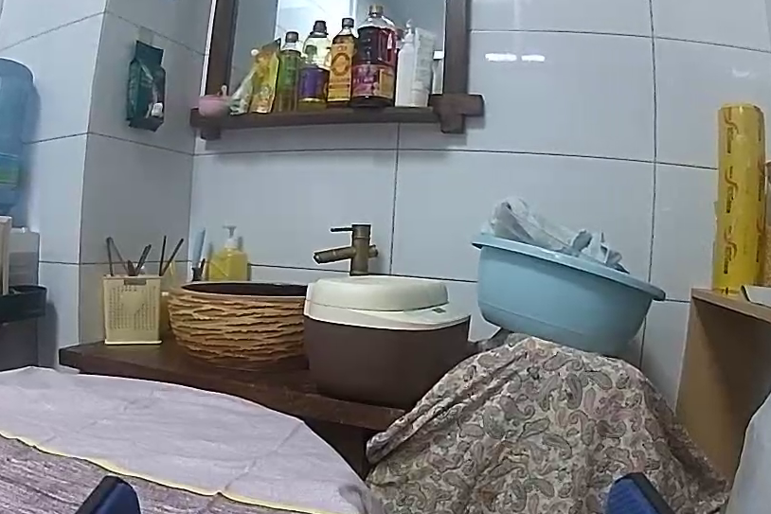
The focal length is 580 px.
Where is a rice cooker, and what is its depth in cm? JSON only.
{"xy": [381, 330], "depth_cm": 87.3}
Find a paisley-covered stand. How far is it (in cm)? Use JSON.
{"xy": [523, 459], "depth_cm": 82.6}
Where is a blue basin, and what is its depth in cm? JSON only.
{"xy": [563, 293], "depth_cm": 86.6}
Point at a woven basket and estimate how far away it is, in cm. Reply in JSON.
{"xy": [241, 322], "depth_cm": 103.7}
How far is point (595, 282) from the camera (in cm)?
84.8
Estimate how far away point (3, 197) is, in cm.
117.8
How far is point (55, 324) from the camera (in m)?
1.25
